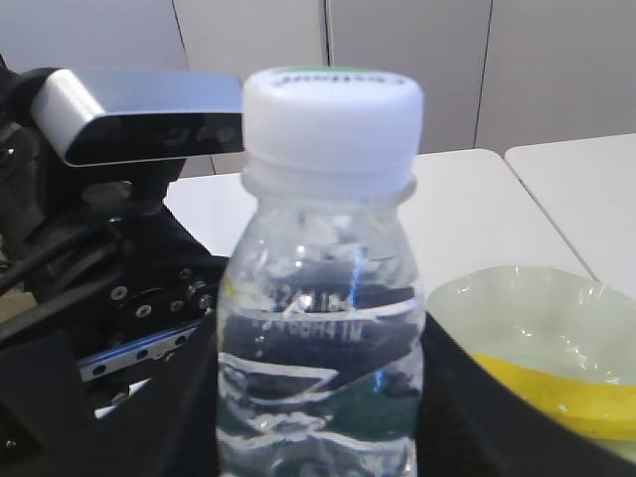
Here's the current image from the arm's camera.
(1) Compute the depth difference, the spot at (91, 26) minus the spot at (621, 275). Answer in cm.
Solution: Approximately 68.8 centimeters.
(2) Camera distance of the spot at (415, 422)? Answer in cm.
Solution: Approximately 9.5 centimeters.
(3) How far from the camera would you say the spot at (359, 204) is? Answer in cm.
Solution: Approximately 8.8 centimeters.
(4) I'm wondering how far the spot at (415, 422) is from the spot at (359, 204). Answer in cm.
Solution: Approximately 4.4 centimeters.
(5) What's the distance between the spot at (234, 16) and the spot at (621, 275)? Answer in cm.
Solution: Approximately 104.5 centimeters.
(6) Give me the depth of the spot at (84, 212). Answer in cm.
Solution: Approximately 19.4 centimeters.
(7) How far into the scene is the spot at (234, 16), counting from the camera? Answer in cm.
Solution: Approximately 122.8 centimeters.
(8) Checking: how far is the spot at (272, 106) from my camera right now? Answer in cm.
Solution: Approximately 8.6 centimeters.
